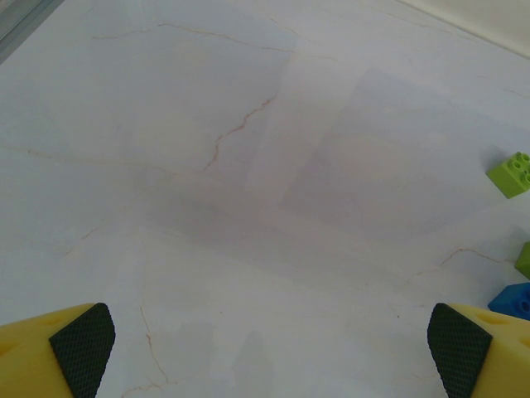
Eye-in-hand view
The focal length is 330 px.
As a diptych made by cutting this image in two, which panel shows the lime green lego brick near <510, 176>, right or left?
right
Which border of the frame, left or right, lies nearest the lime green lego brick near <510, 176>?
right
